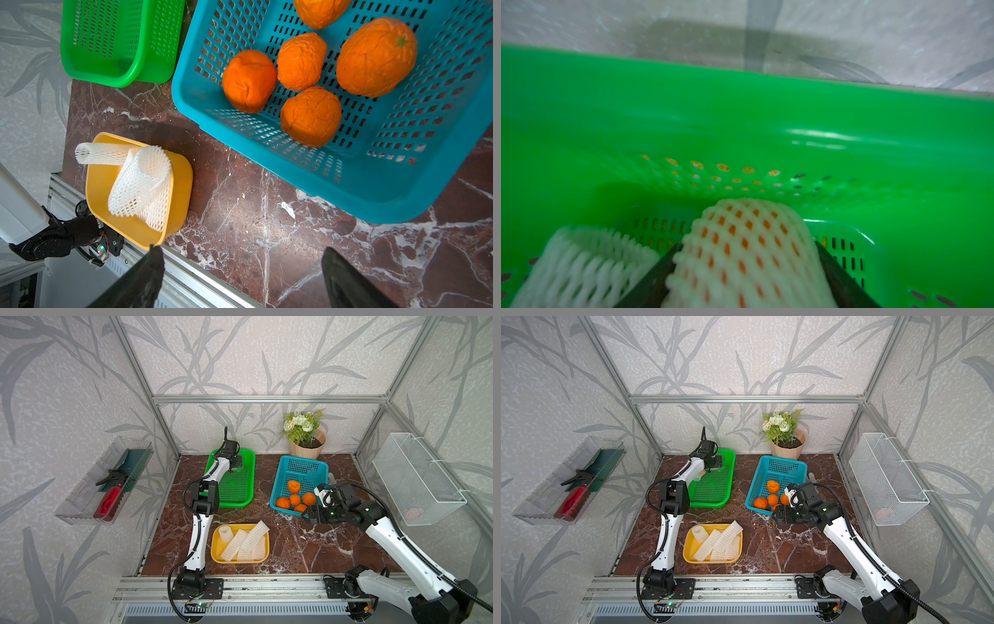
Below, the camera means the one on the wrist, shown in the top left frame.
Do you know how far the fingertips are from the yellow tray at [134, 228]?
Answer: The yellow tray at [134, 228] is 317 millimetres away.
